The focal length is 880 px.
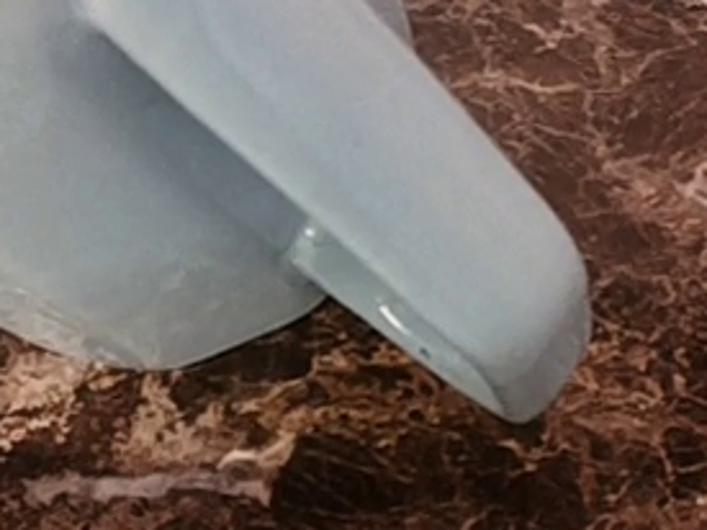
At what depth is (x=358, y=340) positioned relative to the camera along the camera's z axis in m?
0.132

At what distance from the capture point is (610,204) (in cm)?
13.2

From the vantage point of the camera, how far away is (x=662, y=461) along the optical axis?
4.74 inches

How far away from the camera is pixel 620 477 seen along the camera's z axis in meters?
0.121

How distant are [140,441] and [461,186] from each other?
0.084 metres

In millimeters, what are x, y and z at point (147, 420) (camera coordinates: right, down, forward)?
(-32, 24, 134)

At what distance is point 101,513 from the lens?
0.433ft

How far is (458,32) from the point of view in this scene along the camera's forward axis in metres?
0.143

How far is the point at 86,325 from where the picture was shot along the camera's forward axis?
11.1 centimetres

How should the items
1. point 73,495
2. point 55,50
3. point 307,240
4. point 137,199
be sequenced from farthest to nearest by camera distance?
1. point 73,495
2. point 307,240
3. point 137,199
4. point 55,50

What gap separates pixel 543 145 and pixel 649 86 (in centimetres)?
2.1

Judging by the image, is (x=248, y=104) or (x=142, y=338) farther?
(x=142, y=338)

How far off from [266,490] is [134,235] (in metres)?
0.054

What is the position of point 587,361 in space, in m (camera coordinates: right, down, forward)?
(0.034, 0.014, 0.126)

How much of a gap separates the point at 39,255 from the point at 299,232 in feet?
0.114

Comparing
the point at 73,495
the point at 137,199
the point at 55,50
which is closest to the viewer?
the point at 55,50

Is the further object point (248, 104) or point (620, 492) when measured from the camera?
point (620, 492)

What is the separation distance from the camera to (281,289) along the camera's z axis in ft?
0.400

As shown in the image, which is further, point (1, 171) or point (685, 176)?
point (685, 176)

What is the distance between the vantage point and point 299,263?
0.379ft

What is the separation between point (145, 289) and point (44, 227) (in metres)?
0.024

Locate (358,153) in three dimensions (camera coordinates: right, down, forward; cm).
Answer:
(0.0, -0.8, 6.6)
